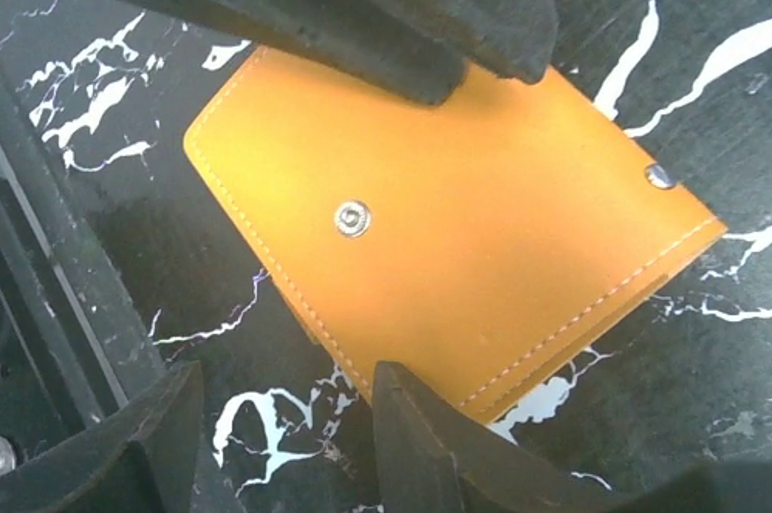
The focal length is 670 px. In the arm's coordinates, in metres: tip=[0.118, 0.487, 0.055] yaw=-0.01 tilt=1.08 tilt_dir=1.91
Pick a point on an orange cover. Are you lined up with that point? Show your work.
Orange cover: at (523, 238)
Where the gripper would land if lowered straight down: (360, 373)
Gap right in the image ~ 0.049 m
Gap up in the image ~ 0.028 m
Image right, in the arm's axes = (cos(yaw), sin(yaw)) = (cos(-0.01), sin(-0.01)) = (1.000, -0.010)
Image up, in the arm's axes = (-sin(yaw), cos(yaw)) = (0.010, 1.000)
Move = gap right * image right + gap up * image up = 0.049 * (1.000, -0.010) + 0.028 * (0.010, 1.000) = (0.049, 0.028) m
New position = tip + move = (0.118, 0.487) + (0.049, 0.028) = (0.167, 0.515) m
Distance to move = sqrt(0.049**2 + 0.028**2) = 0.056 m
Lined up (within 0.02 m)? 0.056 >= 0.02, so no
